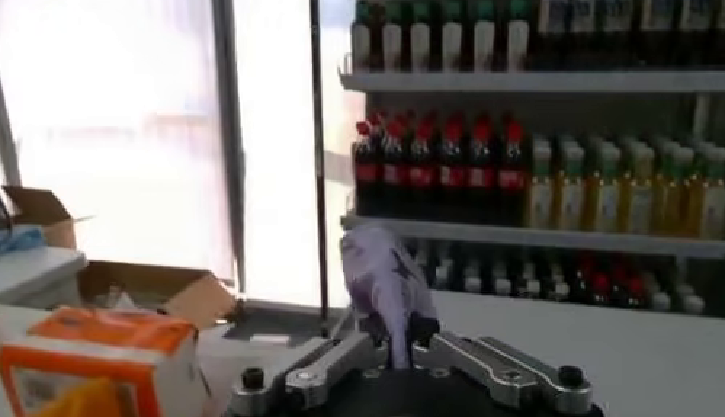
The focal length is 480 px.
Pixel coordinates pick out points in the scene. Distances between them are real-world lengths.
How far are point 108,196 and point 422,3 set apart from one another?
1733mm

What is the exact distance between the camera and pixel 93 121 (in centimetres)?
210.9

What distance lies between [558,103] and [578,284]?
0.504 m

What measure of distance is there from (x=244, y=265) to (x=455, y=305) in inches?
63.60

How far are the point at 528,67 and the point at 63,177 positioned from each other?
82.66 inches

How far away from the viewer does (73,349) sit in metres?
0.364

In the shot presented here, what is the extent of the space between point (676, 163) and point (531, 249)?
1.412 ft

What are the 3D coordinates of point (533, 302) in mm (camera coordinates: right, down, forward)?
(227, 125, 631)

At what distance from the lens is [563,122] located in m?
1.341

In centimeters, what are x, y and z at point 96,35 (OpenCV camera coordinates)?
(-111.6, -72.4, 200.9)

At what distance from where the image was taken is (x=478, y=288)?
1.200 metres

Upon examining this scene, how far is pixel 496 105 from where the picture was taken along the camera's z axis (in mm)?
1377

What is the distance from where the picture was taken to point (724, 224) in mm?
1028

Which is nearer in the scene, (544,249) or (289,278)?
(544,249)

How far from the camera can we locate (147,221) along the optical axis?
2163mm

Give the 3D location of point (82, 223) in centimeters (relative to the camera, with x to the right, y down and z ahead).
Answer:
(-131.4, 6.9, 224.5)

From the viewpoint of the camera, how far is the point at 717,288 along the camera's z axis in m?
1.107

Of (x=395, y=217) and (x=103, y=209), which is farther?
(x=103, y=209)

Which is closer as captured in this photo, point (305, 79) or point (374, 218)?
point (374, 218)

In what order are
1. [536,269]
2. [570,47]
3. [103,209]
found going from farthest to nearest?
[103,209], [536,269], [570,47]

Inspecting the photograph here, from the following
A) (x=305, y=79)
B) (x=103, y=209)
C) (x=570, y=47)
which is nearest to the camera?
(x=570, y=47)

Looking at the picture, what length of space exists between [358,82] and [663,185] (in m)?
0.735

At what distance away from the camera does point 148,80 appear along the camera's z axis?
200.0 cm
